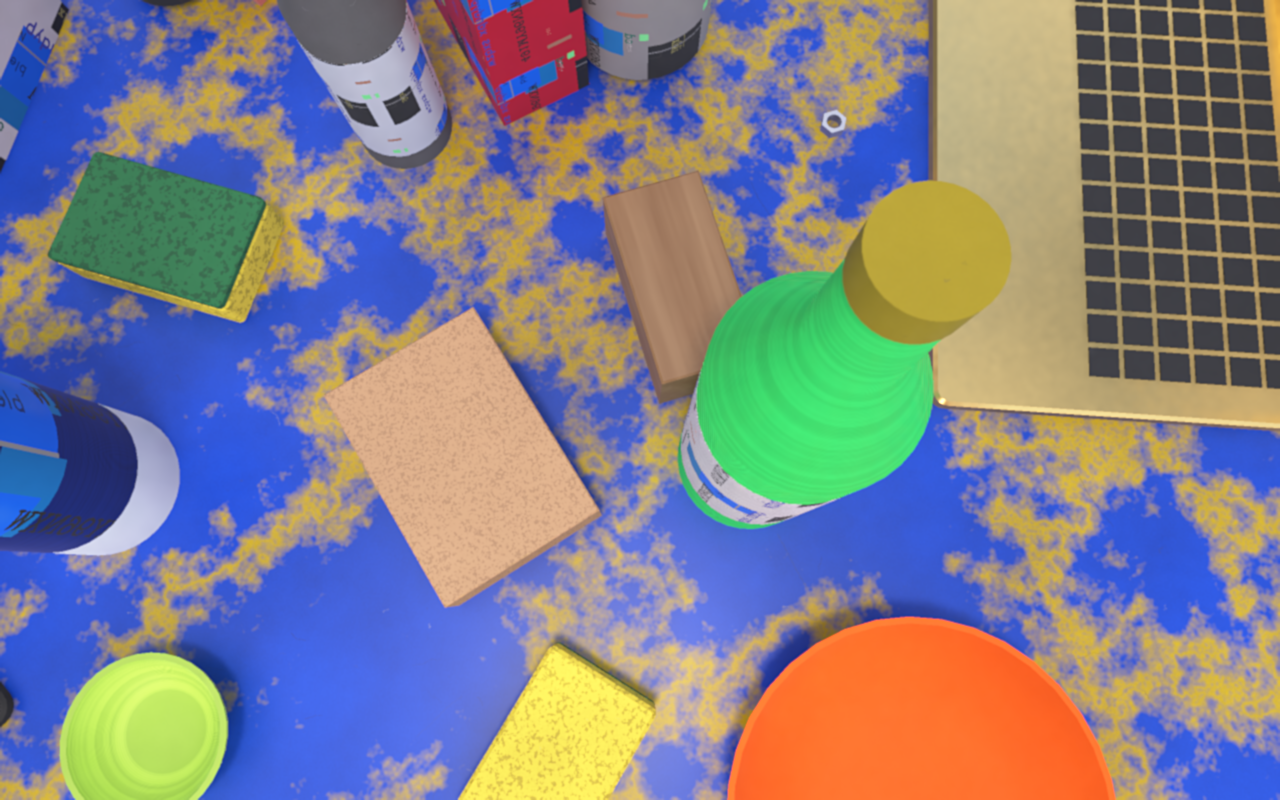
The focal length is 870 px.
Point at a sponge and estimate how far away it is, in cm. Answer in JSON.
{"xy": [167, 236], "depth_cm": 46.0}
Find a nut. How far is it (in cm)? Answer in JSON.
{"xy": [836, 118], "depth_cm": 50.6}
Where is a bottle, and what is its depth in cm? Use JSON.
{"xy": [838, 360], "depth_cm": 21.5}
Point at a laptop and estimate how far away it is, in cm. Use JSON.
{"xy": [1116, 205], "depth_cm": 48.7}
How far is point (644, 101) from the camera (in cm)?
51.2
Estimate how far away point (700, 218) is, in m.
0.443
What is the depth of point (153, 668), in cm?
43.2
